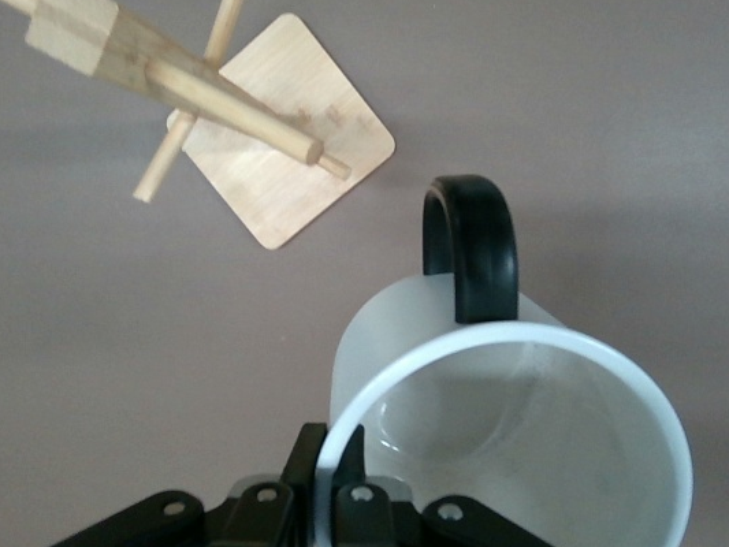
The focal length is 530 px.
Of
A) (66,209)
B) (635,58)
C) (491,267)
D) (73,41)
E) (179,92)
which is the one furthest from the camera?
(66,209)

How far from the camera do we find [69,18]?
6.73 inches

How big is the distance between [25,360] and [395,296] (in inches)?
20.72

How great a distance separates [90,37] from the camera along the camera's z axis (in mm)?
171

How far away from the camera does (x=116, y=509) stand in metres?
0.57

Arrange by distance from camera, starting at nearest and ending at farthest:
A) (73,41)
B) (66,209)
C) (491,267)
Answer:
(491,267), (73,41), (66,209)

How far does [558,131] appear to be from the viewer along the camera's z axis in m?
0.49

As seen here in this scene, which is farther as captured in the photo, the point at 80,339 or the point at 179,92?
the point at 80,339

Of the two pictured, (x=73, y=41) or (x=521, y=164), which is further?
(x=521, y=164)

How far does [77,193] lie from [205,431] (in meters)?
0.27

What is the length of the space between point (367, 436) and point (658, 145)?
16.99 inches

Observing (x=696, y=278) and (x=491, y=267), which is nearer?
(x=491, y=267)

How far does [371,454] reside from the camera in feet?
0.66

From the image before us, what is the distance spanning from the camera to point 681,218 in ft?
1.63

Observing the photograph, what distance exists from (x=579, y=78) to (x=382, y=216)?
0.22 m

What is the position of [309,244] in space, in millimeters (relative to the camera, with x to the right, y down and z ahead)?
(-53, -29, 516)

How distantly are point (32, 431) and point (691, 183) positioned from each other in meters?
0.71

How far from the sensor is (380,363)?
0.13 m

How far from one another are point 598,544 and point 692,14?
19.54 inches

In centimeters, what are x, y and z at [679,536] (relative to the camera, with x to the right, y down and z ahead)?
(8.0, 6.7, 13.5)

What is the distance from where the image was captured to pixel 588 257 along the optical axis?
1.659 ft

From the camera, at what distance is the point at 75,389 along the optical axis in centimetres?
55.0

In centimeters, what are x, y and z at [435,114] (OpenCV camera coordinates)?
(6.6, -14.8, 49.2)
